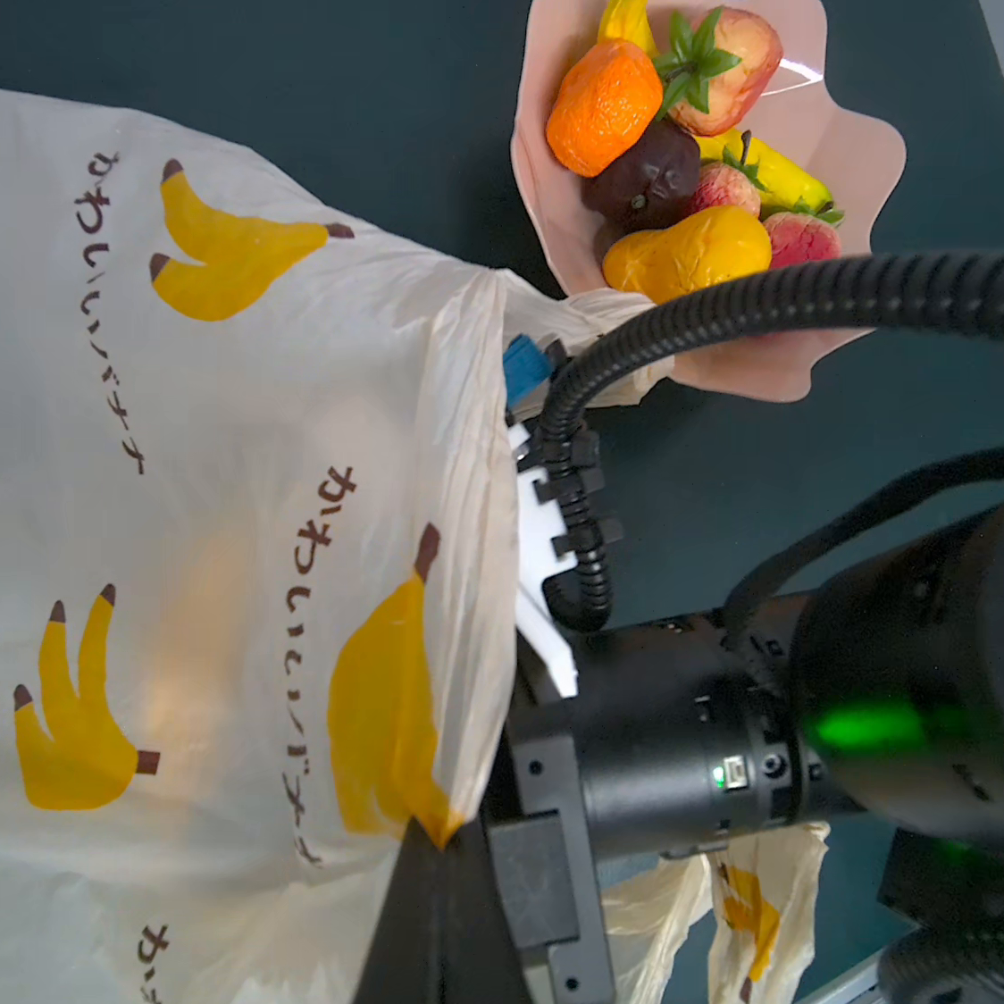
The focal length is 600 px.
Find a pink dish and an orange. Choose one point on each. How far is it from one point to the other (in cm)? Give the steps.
Pink dish: at (841, 145), depth ~ 37.6 cm
Orange: at (609, 93), depth ~ 31.4 cm
Gap in the image plane ~ 16.4 cm
Depth gap = 37.6 - 31.4 = 6.2 cm
Distance = sqrt(gap in the image plane**2 + depth gap**2) = sqrt(16.4**2 + 6.2**2) = 17.5 cm
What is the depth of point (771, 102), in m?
0.375
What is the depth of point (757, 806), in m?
0.139
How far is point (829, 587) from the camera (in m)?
0.137
